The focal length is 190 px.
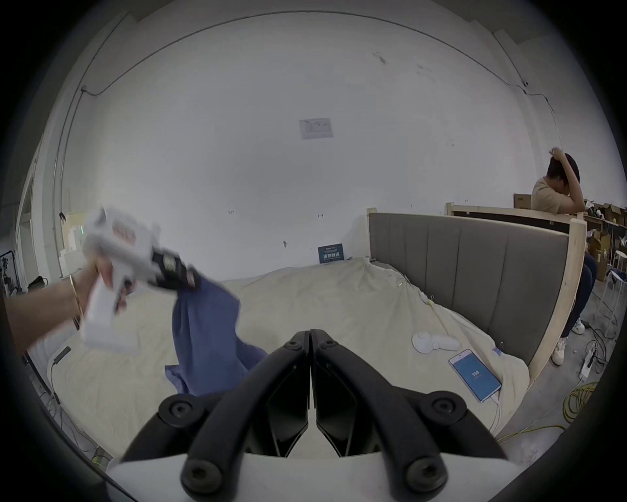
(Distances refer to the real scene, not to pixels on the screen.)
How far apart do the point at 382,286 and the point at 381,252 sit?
1.081 feet

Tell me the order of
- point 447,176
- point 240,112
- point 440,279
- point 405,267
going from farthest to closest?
1. point 447,176
2. point 240,112
3. point 405,267
4. point 440,279

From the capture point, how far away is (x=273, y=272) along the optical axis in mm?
1222

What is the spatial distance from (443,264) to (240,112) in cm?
151.5

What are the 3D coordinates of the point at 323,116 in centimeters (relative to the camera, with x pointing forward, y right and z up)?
(111.4, 7.2, 97.9)

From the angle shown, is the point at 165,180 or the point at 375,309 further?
the point at 165,180

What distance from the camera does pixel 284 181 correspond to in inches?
46.81

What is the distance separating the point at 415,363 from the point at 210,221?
1.370 m

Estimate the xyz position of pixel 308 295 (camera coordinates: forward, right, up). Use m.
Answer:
(0.809, -0.023, -0.194)

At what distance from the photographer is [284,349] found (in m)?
0.081

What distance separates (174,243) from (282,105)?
1.312 meters

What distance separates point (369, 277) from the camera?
874 millimetres

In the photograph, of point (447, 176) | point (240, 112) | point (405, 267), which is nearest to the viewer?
point (405, 267)

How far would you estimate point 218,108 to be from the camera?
3.285 feet

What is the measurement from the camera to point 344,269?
1.046 m

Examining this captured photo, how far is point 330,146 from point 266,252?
87.5 cm

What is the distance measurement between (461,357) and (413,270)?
44.0 cm

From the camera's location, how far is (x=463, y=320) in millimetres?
381

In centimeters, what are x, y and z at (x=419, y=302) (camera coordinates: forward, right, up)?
(55.9, 36.2, -17.5)

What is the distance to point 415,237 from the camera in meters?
0.665

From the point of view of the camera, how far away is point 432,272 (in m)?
0.578

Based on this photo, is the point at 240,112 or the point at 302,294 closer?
the point at 302,294

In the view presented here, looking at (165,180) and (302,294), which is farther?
(165,180)
